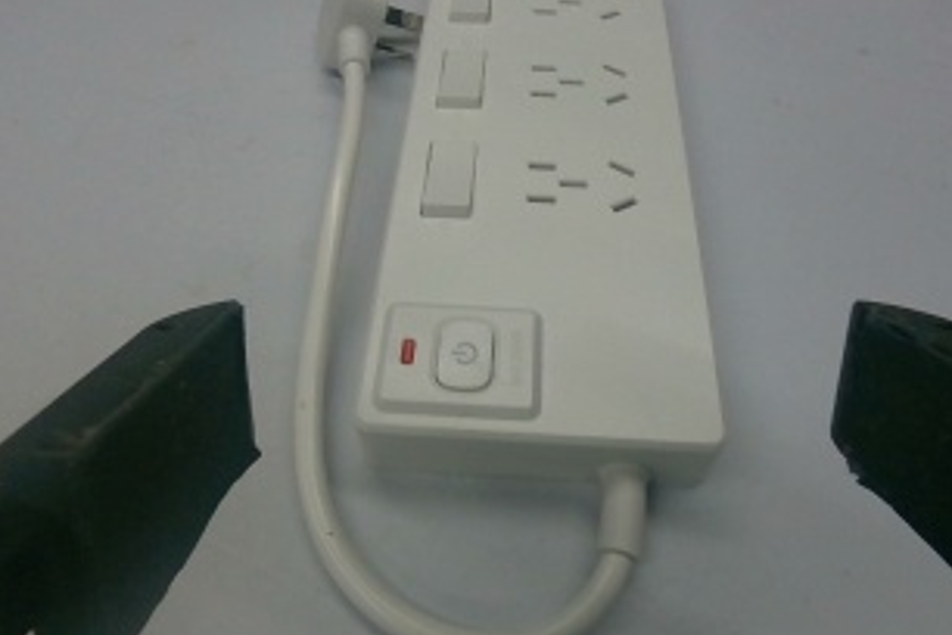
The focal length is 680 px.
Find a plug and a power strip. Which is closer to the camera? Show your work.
Plug: pixel (353, 7), depth ≈ 23.3 cm
Power strip: pixel (539, 375), depth ≈ 16.0 cm
Compare the depths: 16.0 < 23.3
Closer: power strip
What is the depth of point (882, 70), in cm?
25.8
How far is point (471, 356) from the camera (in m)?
0.16
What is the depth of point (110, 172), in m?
0.23
